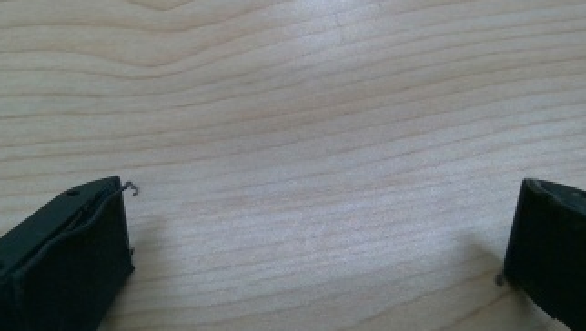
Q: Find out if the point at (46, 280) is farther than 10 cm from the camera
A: No
